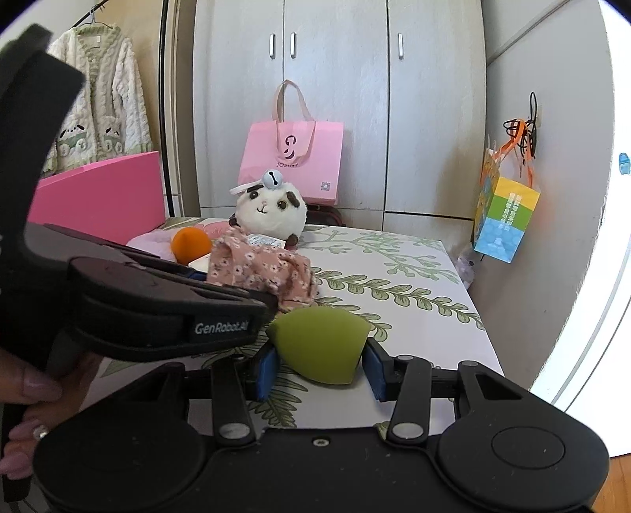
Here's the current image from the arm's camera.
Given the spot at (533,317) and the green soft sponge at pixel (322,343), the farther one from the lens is the spot at (533,317).
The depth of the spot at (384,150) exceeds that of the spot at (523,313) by 32.5 centimeters.
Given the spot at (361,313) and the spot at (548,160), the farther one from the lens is the spot at (548,160).
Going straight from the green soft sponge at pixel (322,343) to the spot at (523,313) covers 63.6 centimeters.
